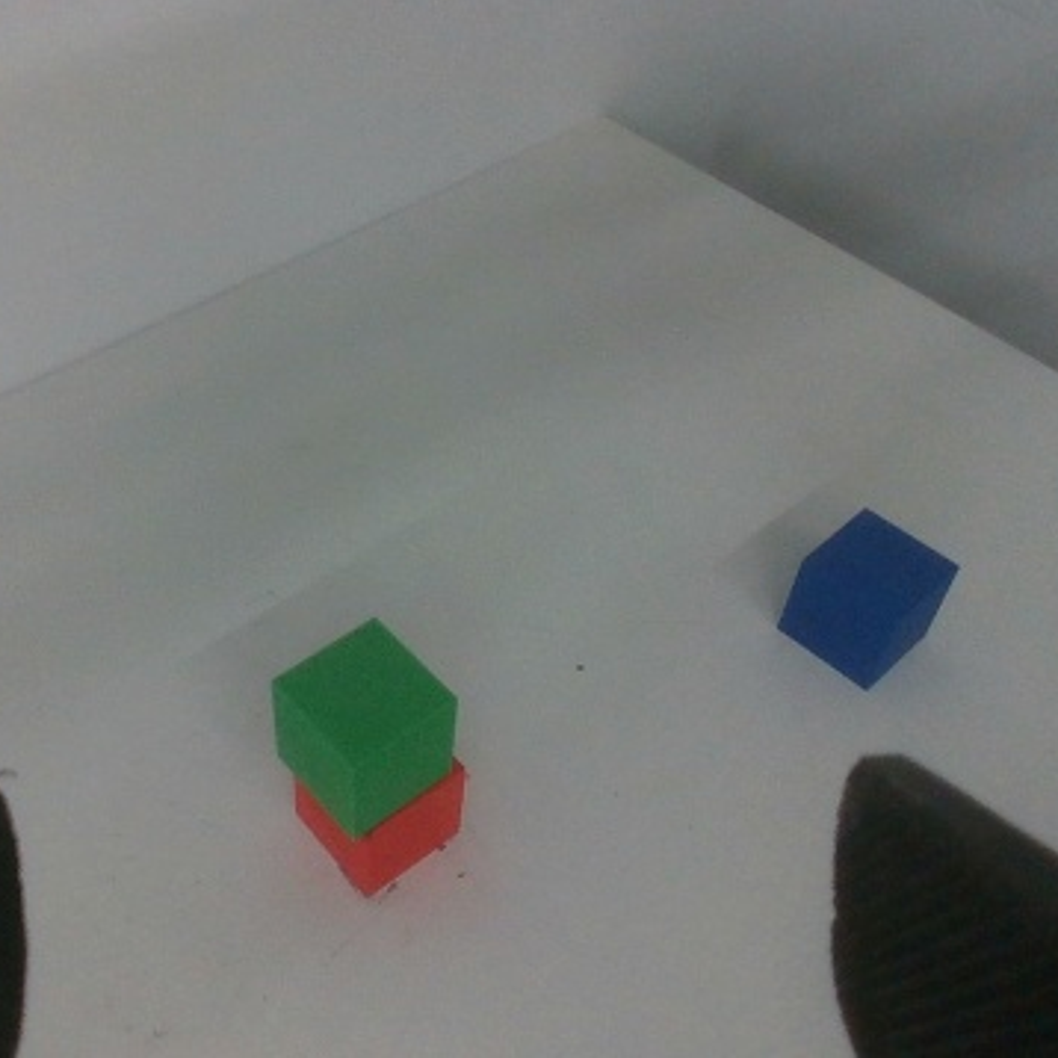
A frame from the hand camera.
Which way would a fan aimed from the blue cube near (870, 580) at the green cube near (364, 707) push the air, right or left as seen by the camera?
left
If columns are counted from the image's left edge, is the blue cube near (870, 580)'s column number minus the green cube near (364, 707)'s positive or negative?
positive
